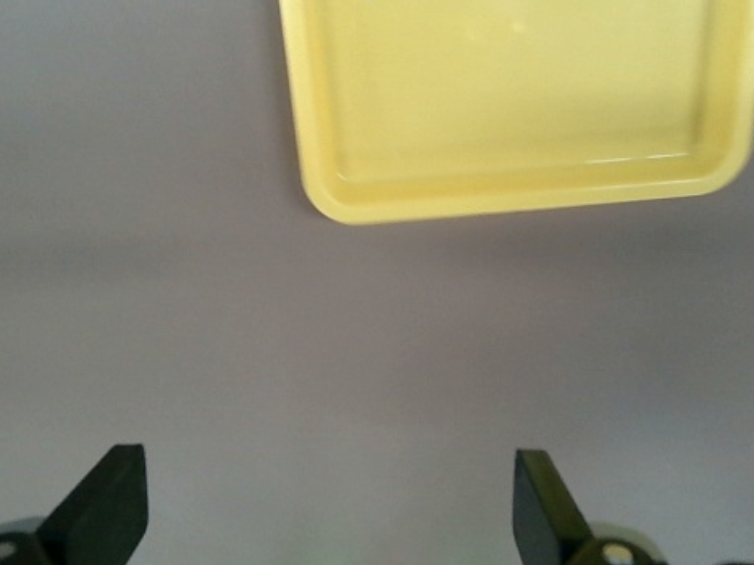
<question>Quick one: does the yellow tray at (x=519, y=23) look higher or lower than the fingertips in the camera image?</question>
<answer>Higher</answer>
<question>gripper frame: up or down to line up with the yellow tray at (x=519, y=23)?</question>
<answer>Up</answer>
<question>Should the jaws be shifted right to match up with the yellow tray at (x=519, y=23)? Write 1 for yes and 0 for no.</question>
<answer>1</answer>
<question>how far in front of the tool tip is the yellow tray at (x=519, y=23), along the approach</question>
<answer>Approximately 31.1 cm</answer>
